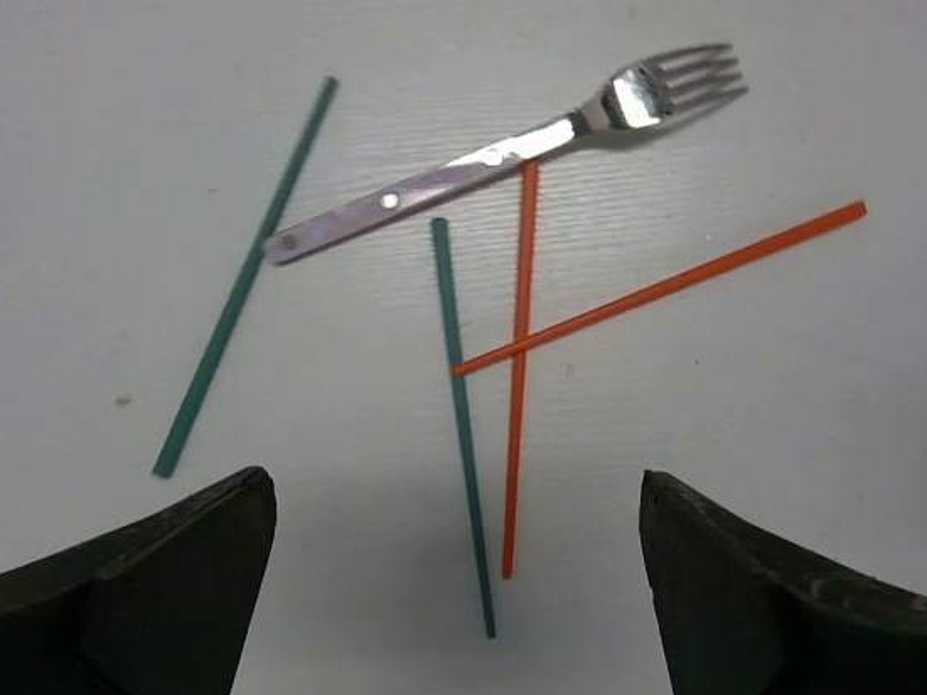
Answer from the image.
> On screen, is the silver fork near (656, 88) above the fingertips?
Yes.
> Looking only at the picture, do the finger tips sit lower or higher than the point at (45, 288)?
Lower.
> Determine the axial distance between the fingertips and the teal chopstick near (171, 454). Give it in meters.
0.090 m.
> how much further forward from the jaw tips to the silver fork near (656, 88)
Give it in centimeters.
19.1 cm.
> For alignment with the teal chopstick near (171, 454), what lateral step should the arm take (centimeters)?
13.3 cm to the left.
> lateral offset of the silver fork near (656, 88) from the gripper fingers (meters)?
0.077 m to the right.
